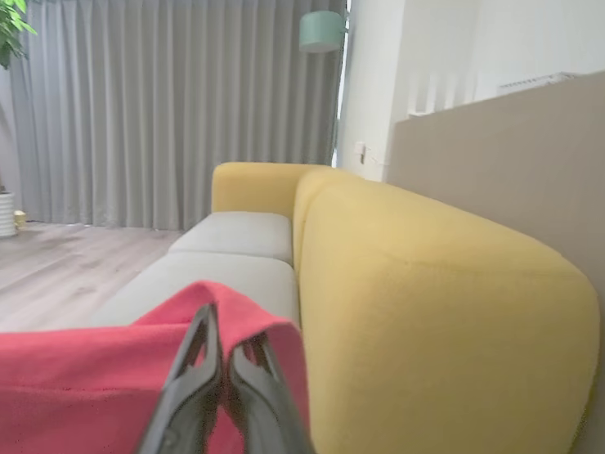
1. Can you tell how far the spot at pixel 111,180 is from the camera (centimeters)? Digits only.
364.9
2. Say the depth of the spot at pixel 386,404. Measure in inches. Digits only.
20.1
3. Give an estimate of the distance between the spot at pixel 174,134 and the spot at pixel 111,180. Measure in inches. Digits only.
29.6
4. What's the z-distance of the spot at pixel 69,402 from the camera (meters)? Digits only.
0.104
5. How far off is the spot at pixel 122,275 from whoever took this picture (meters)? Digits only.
2.324
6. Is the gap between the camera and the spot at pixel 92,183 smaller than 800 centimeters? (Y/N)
Y
